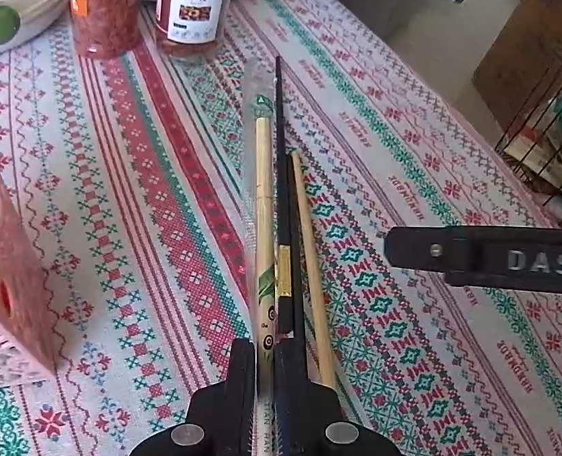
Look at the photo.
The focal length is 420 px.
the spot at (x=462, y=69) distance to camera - 1175 millimeters
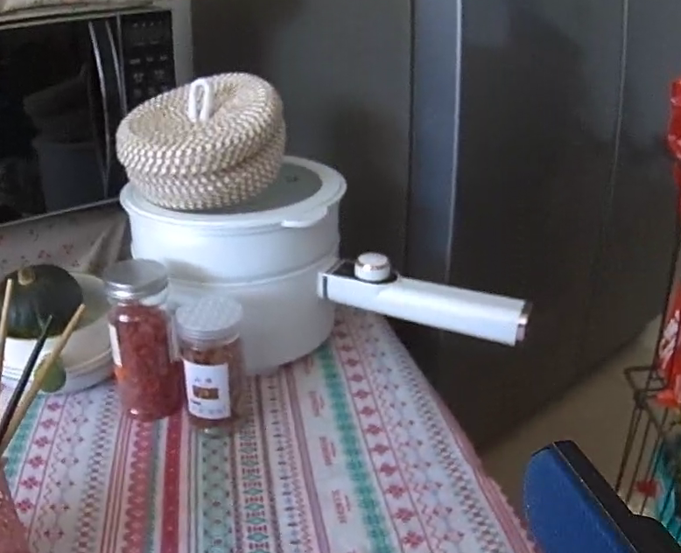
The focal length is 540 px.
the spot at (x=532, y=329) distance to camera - 982 millimeters
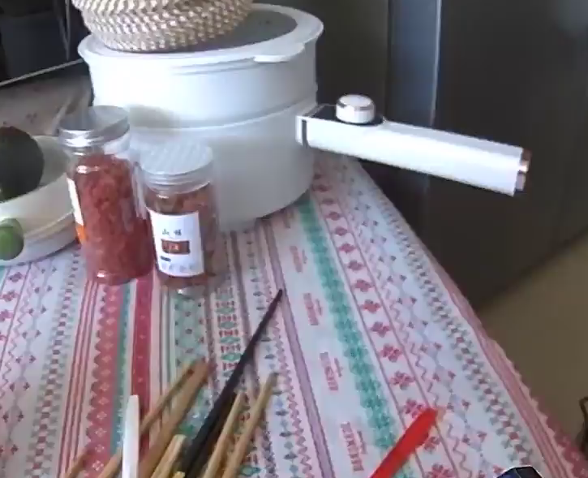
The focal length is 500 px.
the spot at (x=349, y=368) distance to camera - 430 millimeters
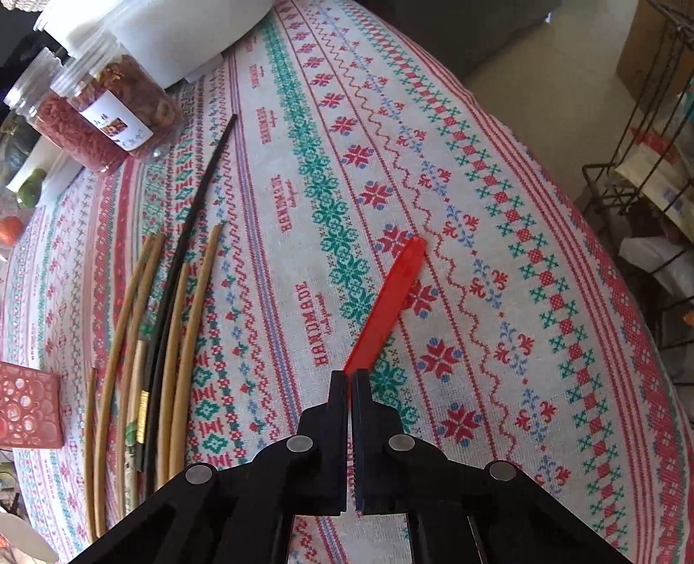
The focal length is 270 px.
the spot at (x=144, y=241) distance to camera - 193 millimeters
